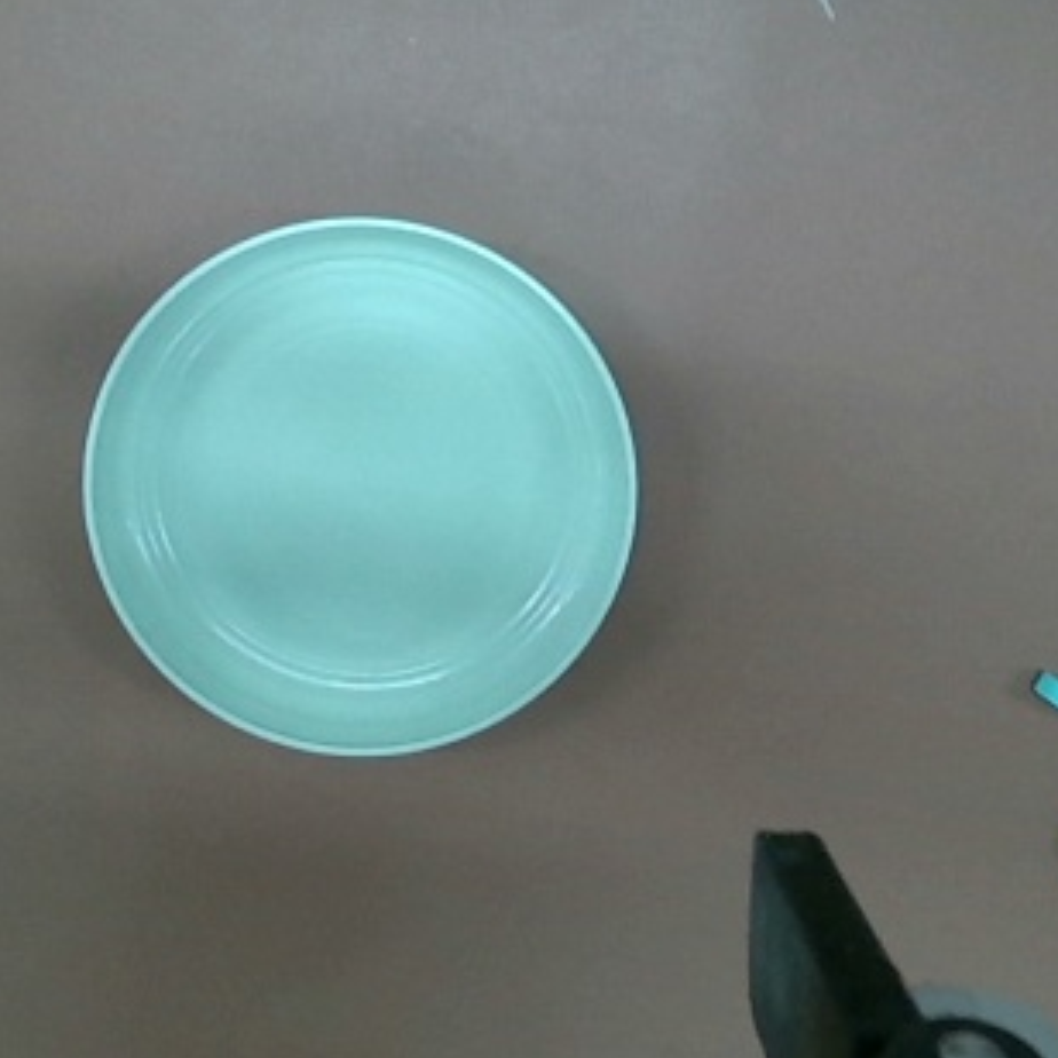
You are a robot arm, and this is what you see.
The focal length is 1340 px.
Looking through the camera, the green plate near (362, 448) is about 49.7 cm away.
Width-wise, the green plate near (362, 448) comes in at 19.7 cm.
